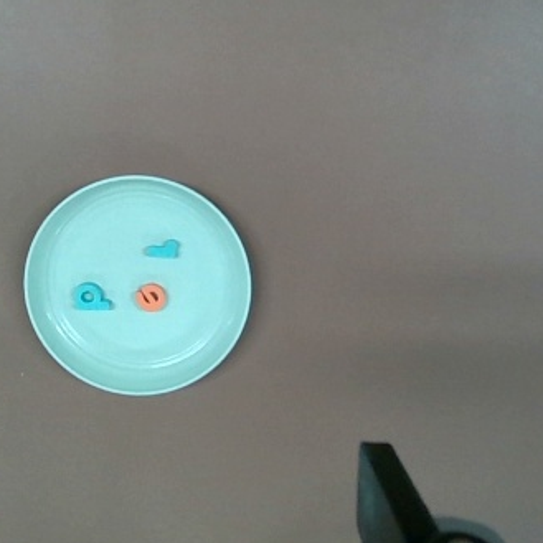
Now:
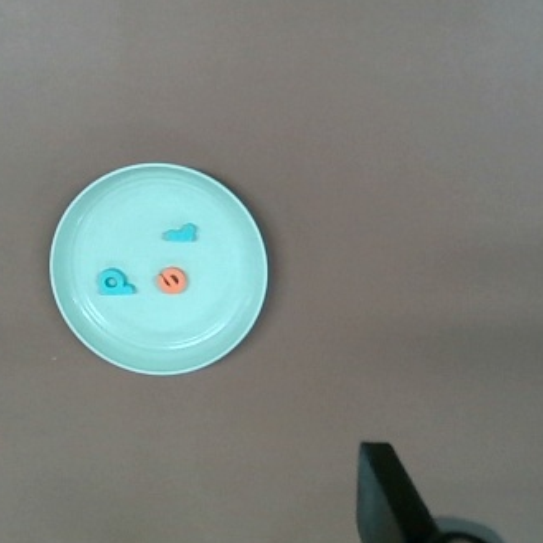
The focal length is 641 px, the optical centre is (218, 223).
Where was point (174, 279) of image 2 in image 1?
[153, 296]
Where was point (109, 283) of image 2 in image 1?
[85, 297]
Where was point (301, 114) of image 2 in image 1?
[292, 133]
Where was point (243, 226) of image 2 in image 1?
[227, 244]
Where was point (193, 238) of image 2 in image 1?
[176, 254]
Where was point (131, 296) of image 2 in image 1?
[107, 312]
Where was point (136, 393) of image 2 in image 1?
[107, 413]
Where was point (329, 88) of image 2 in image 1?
[321, 108]
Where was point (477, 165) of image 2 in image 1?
[465, 194]
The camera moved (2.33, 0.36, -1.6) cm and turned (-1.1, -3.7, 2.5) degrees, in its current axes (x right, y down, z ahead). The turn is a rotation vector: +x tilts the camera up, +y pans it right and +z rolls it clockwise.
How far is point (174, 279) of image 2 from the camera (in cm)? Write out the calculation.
Match in image 1: (153, 296)
Lens distortion: small
Corrected for the turn = (153, 296) rotated by (1.1, 3.7, -2.5) degrees = (198, 285)
Parallax in x = 198 - 174 = 24 px
Pixels from centre = 198 - 218 = -20 px
Depth = (focal length * move right - pixels from centre * move ahead) / parallax = (641 * 2.33 - (-20) * (-1.6)) / 24 = (1493.53 - 32) / 24 = 1461.53 / 24 = 60.9 cm
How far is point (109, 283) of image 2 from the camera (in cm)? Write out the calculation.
Match in image 1: (85, 297)
Lens distortion: small
Corrected for the turn = (85, 297) rotated by (1.1, 3.7, -2.5) degrees = (131, 289)
Parallax in x = 131 - 109 = 22 px
Pixels from centre = 131 - 218 = -87 px
Depth = (focal length * move right - pixels from centre * move ahead) / parallax = (641 * 2.33 - (-87) * (-1.6)) / 22 = (1493.53 - 139.2) / 22 = 1354.33 / 22 = 61.6 cm
